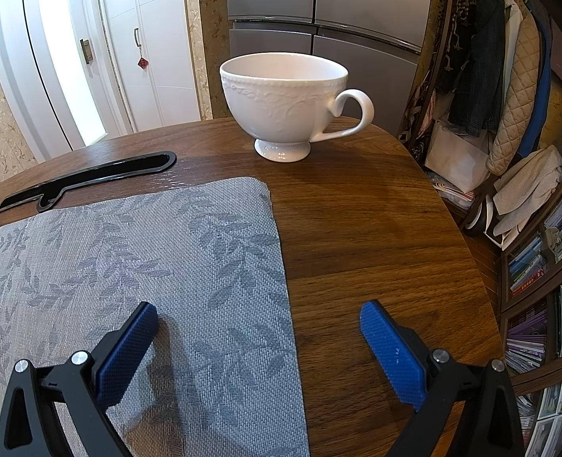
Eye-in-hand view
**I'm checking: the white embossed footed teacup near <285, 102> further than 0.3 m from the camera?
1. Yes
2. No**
2

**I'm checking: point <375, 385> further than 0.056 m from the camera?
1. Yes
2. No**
1

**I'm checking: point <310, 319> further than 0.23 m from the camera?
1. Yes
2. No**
2

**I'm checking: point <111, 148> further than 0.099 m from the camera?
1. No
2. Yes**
2

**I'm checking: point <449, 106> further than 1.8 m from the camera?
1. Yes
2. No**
2

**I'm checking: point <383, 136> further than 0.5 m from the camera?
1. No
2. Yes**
1

